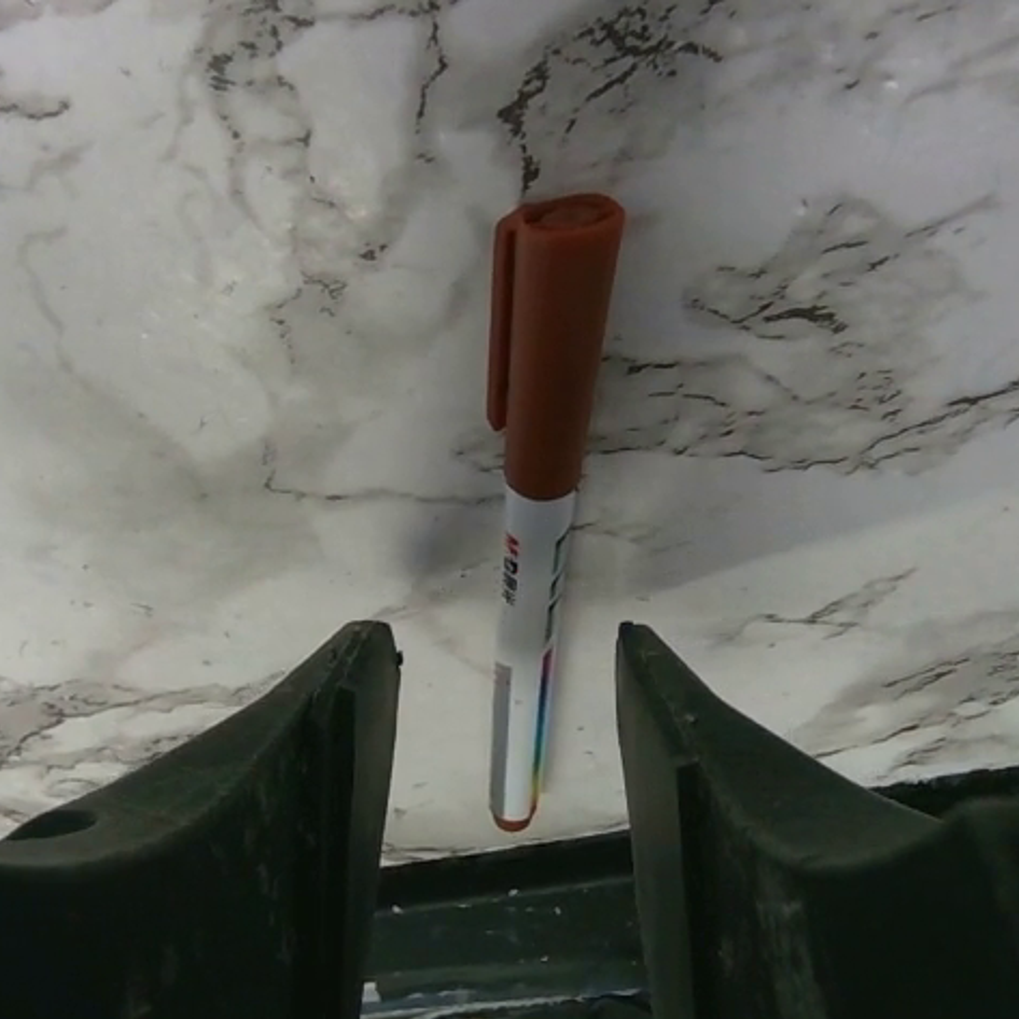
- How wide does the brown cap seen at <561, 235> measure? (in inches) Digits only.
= 0.6
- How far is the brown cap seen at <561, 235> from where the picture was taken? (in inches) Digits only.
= 4.1
